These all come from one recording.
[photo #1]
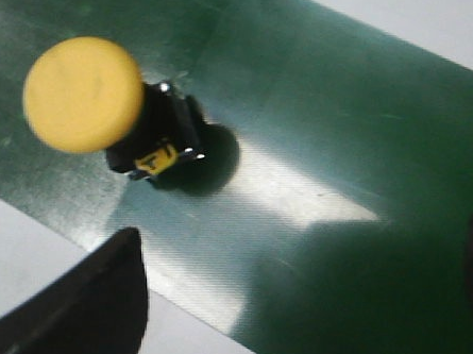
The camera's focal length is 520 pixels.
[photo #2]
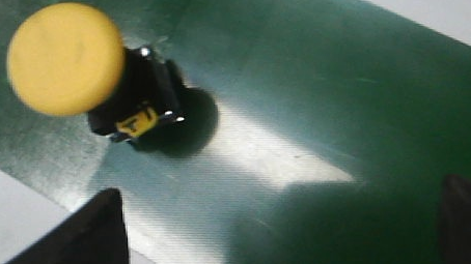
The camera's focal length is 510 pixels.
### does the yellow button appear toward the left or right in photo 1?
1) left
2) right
1) left

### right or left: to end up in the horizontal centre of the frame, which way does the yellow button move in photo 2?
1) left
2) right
2) right

